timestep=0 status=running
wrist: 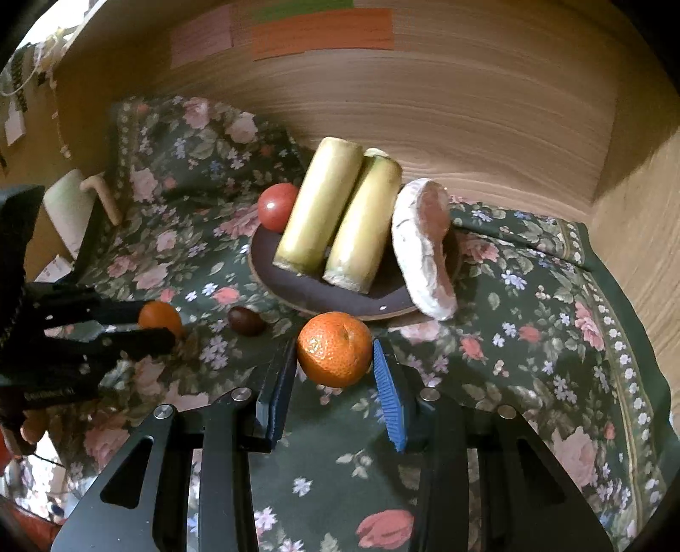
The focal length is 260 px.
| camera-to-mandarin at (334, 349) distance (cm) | 10.9 |
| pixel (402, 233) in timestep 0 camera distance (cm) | 16.4 |
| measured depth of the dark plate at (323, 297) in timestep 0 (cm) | 19.7 |
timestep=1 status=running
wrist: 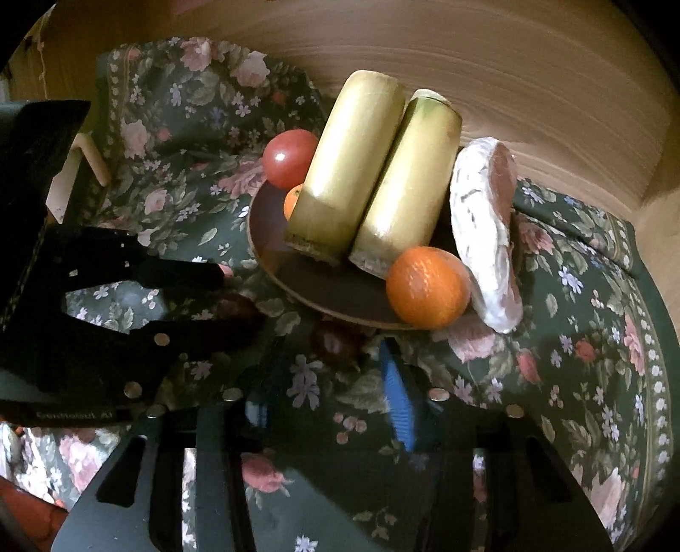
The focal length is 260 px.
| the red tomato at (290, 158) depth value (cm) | 16.0 |
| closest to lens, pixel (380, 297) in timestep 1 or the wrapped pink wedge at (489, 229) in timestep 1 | wrapped pink wedge at (489, 229) in timestep 1 |
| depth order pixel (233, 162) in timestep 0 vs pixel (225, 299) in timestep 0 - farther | pixel (233, 162) in timestep 0 |
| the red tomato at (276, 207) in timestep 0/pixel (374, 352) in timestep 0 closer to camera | pixel (374, 352) in timestep 0 |
